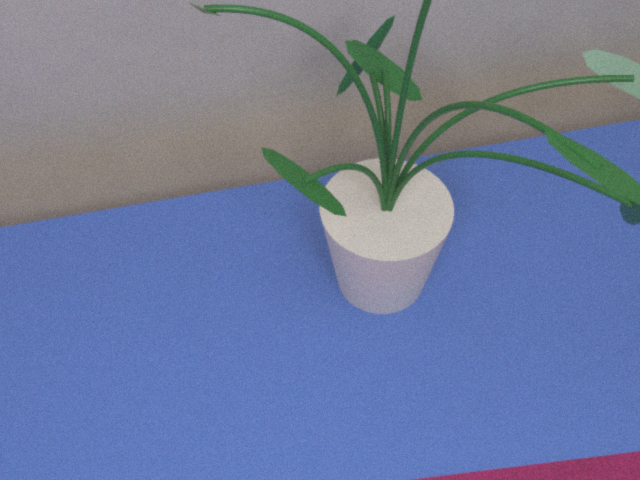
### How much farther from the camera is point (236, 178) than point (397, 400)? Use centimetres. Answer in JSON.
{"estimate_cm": 19.9}

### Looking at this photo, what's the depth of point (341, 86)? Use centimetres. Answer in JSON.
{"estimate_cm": 58.3}

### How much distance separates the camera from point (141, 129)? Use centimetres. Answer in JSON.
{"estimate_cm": 73.2}

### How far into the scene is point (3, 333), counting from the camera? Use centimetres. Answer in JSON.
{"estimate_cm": 63.2}

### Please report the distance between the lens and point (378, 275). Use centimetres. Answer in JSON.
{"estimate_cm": 59.1}

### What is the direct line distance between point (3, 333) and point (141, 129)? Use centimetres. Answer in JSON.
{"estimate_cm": 19.3}

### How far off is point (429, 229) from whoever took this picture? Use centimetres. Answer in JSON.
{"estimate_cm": 58.8}

